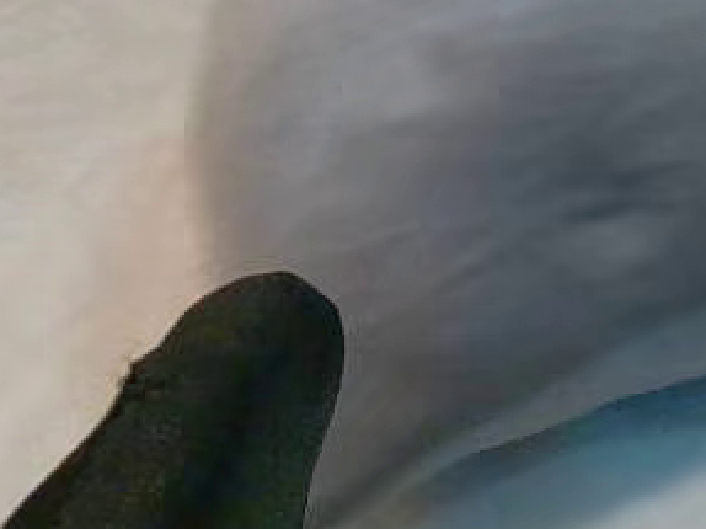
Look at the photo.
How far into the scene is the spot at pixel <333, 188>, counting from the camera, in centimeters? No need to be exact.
The camera is 24 cm from the spot at pixel <333, 188>.
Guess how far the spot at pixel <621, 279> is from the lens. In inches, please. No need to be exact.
9 in, roughly.
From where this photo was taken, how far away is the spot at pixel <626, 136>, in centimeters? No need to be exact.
22 cm or so.
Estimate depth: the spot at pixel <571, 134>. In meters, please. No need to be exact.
The camera is 0.22 m from the spot at pixel <571, 134>.
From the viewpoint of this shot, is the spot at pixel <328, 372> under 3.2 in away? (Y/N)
N
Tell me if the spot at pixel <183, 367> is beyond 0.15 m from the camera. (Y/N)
N
